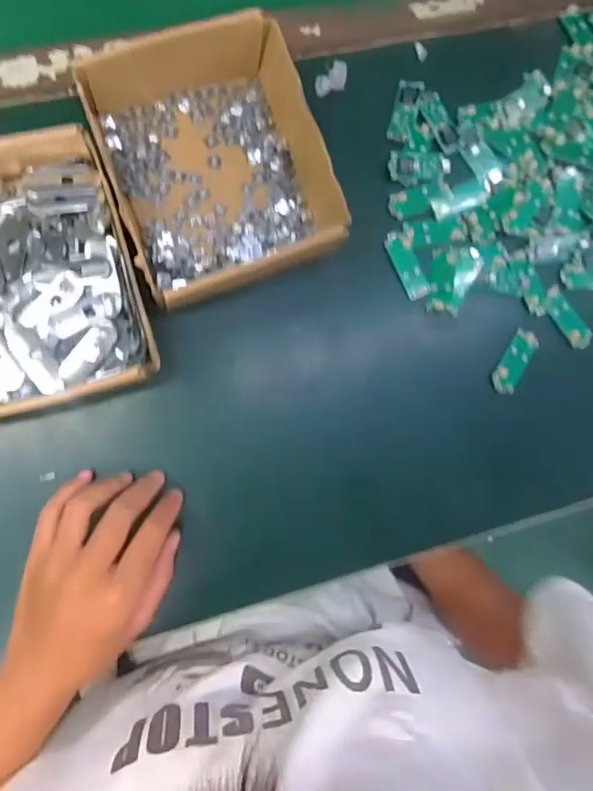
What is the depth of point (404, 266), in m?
0.390
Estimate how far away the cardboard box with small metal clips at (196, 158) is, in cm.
35.7
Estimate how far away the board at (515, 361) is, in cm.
39.4
